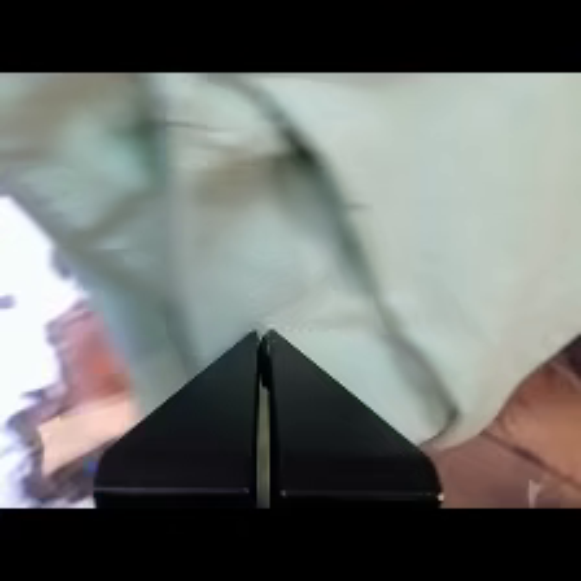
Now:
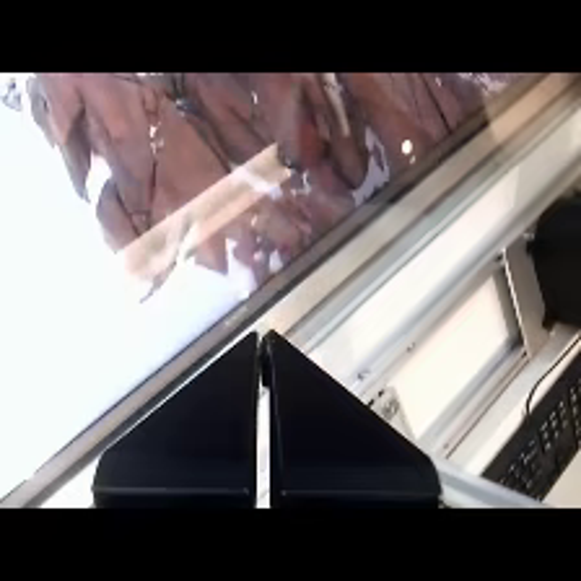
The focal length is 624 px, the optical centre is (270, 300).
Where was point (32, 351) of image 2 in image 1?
out of view
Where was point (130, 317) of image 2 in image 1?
out of view
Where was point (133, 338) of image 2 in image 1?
out of view
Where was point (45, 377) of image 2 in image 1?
out of view
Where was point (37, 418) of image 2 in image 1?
out of view
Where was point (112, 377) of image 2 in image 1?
out of view
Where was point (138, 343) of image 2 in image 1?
out of view
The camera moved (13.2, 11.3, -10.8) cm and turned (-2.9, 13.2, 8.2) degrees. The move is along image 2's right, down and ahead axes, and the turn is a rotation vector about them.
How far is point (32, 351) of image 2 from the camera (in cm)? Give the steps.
Match in image 1: out of view, so can't triangulate
Estimated depth ≈ 35.4 cm
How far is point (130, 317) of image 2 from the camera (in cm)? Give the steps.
Match in image 1: out of view, so can't triangulate
Estimated depth ≈ 38.8 cm
